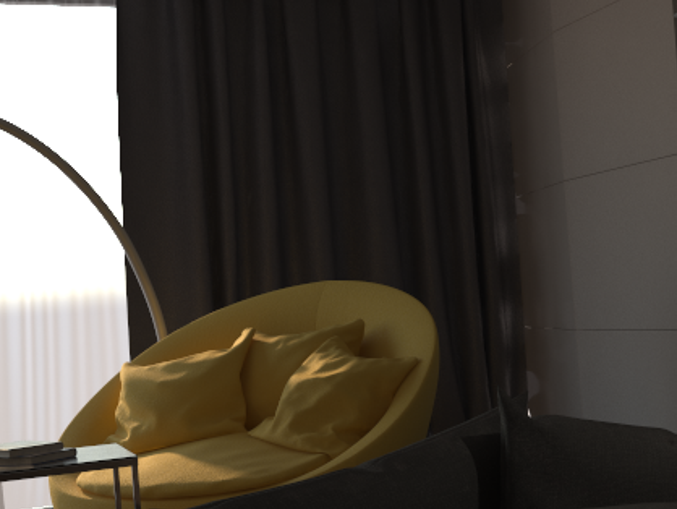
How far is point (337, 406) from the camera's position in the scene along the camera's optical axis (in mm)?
4989

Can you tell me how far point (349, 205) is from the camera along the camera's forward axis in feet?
24.2

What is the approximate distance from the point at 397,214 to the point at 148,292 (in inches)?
67.3

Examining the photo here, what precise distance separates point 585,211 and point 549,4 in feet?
3.32

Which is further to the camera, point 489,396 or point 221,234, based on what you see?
point 489,396

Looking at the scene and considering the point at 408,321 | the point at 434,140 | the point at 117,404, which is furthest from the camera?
the point at 434,140

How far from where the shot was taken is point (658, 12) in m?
5.58

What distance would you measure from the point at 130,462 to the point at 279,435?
117 centimetres

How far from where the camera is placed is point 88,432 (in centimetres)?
560

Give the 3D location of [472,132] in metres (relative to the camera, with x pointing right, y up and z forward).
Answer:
(0.71, 0.65, 7.56)

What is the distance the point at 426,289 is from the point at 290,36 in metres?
1.45

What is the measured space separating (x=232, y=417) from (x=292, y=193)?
2.14 m

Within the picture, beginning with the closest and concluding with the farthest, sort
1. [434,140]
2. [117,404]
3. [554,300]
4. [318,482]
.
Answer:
[318,482]
[117,404]
[554,300]
[434,140]

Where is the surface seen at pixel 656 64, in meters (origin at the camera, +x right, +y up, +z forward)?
(1.27, 0.77, 5.62)

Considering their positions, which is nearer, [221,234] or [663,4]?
[663,4]

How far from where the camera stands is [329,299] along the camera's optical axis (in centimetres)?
573

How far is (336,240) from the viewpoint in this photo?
7.37 meters

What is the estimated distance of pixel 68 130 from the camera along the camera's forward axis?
282 inches

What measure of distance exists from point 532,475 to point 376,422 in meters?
3.38

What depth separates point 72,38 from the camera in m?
7.26

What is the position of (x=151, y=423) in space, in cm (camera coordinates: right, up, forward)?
(-66, -61, 537)

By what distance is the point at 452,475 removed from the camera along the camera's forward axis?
1702 millimetres

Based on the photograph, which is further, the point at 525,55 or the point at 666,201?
the point at 525,55
